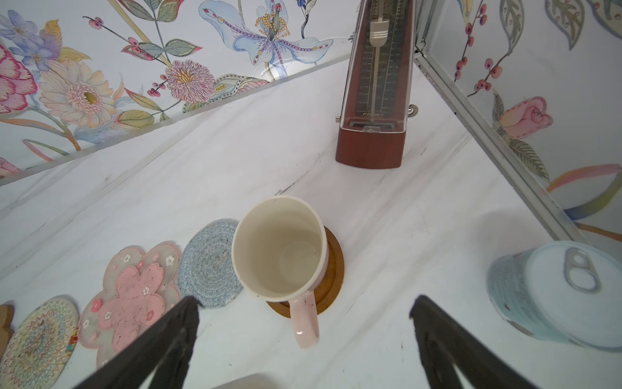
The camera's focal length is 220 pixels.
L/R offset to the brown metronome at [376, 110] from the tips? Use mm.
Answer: 89 mm right
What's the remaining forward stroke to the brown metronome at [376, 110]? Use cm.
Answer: 19.9 cm
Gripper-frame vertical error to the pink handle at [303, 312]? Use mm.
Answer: 73 mm down
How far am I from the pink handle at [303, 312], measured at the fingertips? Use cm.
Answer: 8.7 cm
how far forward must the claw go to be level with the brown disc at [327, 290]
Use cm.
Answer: 10.9 cm
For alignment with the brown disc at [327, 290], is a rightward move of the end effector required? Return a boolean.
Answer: true
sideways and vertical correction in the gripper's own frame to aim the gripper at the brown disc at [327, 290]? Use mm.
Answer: 30 mm right, 127 mm down
